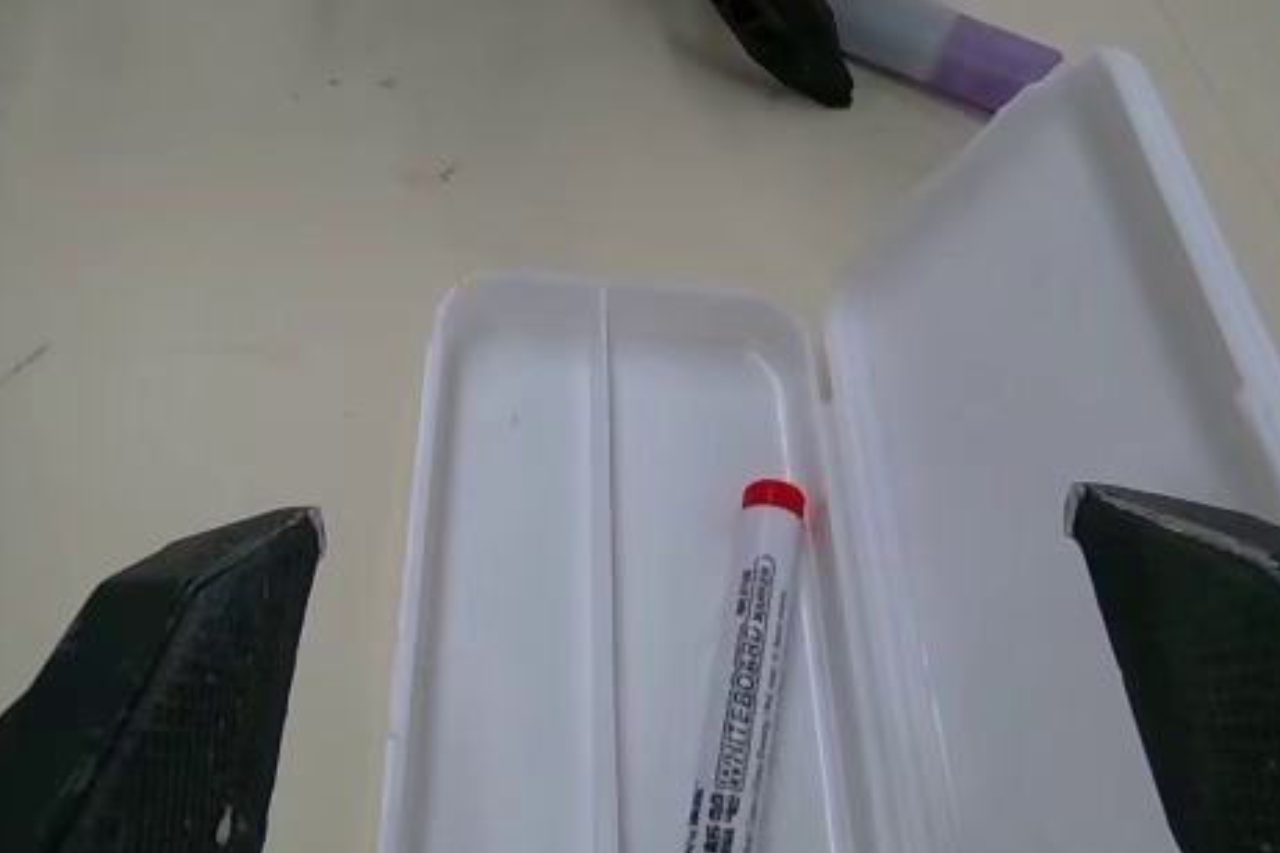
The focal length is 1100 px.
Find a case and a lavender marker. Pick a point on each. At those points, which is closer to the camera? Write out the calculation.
Case: pixel (527, 674), depth ≈ 21.2 cm
Lavender marker: pixel (943, 37), depth ≈ 32.5 cm
Compare the depths: 21.2 < 32.5
Answer: case
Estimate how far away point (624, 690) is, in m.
0.213
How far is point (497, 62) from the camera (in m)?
0.311
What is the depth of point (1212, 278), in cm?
16.1
